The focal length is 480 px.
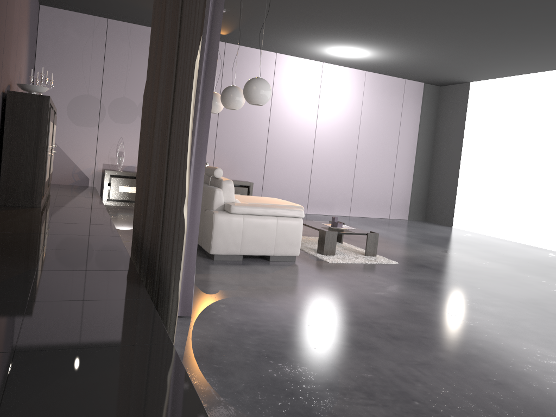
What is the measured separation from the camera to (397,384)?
2267mm

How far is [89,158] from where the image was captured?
7.90 metres

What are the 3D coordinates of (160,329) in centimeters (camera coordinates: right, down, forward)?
(-45, 55, 184)

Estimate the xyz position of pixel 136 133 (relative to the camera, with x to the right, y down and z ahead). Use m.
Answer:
(-2.41, -0.86, 8.16)

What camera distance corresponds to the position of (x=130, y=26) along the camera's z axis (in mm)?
7972

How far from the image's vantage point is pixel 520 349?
2.92m

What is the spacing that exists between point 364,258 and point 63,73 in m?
5.57

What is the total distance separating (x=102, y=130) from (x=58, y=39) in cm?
154

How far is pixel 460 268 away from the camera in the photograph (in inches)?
213

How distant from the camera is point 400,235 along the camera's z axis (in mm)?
7788

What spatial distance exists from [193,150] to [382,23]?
470 centimetres

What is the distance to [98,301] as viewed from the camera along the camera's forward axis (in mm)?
2087

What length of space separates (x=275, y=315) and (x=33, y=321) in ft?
5.31

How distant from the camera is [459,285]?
4.54 metres

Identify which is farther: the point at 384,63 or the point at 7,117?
the point at 384,63

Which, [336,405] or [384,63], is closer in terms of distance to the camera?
[336,405]

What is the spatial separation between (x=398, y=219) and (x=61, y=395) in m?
9.70

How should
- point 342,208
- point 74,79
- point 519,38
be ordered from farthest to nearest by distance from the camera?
point 342,208 > point 74,79 > point 519,38

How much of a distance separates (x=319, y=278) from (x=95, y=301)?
2441 millimetres

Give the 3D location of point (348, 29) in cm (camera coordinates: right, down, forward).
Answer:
(102, -226, 699)

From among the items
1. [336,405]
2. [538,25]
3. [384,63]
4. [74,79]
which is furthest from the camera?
[384,63]

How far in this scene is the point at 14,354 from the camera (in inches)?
58.9

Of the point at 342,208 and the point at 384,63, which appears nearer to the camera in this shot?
the point at 384,63
